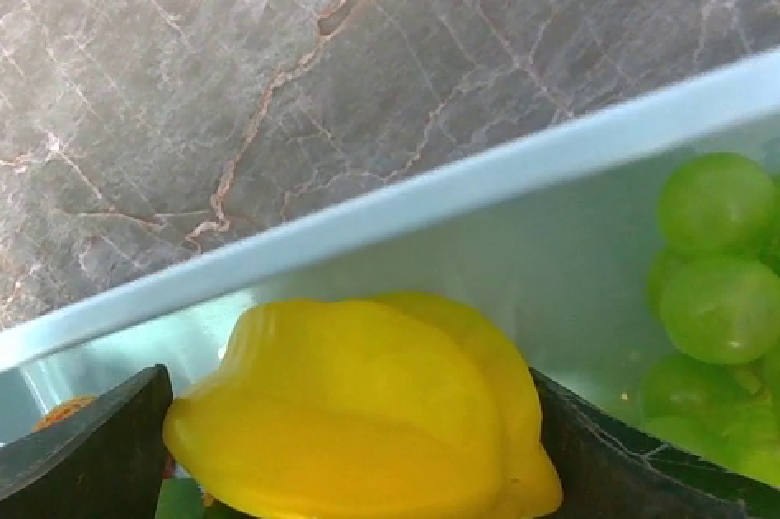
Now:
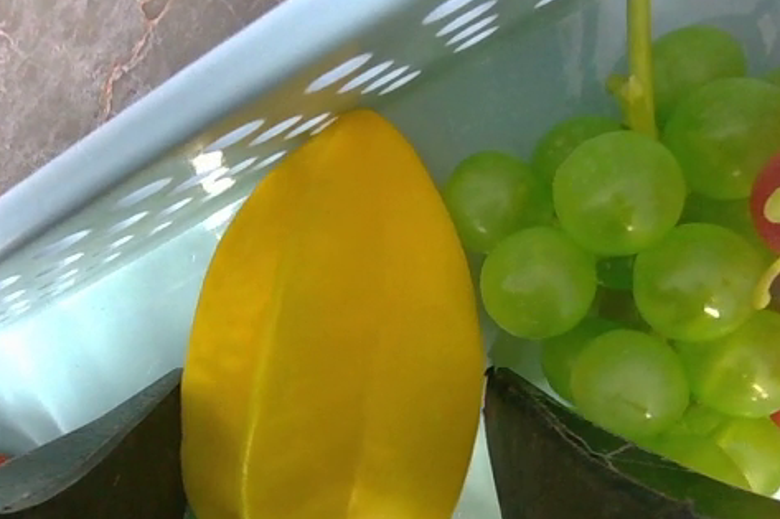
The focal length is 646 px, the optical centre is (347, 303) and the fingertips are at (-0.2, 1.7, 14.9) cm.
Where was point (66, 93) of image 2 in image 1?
[226, 91]
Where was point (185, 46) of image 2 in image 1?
[352, 65]
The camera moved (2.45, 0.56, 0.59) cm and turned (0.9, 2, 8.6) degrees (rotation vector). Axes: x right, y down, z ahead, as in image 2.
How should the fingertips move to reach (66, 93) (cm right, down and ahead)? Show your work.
In image 1: (226, 91)
Lens distortion: small
Without the rotation = (226, 91) rotated by (-0.9, -2, -8.6) degrees = (173, 123)
Disparity in x = 173 - 66 = 107 px
Pixels from centre = 173 - 347 = -174 px
Depth = (focal length * move right - pixels from centre * move ahead) / disparity = (646 * 2.45 - (-174) * 0.59) / 107 = (1582.7 - (-102.66)) / 107 = 1685.36 / 107 = 15.8 cm
Right of the camera = (x - centre x) * depth / focal length = (66 - 347) * 15.8 / 646 = -6.9 cm
Down from the camera = (y - centre y) * depth / focal length = (93 - 303) * 15.8 / 646 = -5.1 cm
Offset = (right, down, depth) - fingertips = (-6.9, -5.1, 15.8) - (-0.2, 1.7, 14.9) = (-6.7, -6.8, 0.9) cm
Would closing now pinch that exact spot? no
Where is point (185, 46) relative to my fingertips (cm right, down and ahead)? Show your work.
In image 1: (352, 65)
Lens distortion: small
Without the rotation = (352, 65) rotated by (-0.9, -2, -8.6) degrees = (295, 80)
Disparity in x = 295 - 185 = 110 px
Pixels from centre = 295 - 347 = -52 px
Depth = (focal length * move right - pixels from centre * move ahead) / disparity = (646 * 2.45 - (-52) * 0.59) / 110 = (1582.7 - (-30.68)) / 110 = 1613.38 / 110 = 14.7 cm
Right of the camera = (x - centre x) * depth / focal length = (185 - 347) * 14.7 / 646 = -3.7 cm
Down from the camera = (y - centre y) * depth / focal length = (46 - 303) * 14.7 / 646 = -5.8 cm
Offset = (right, down, depth) - fingertips = (-3.7, -5.8, 14.7) - (-0.2, 1.7, 14.9) = (-3.5, -7.5, -0.2) cm
Would closing now pinch that exact spot? no
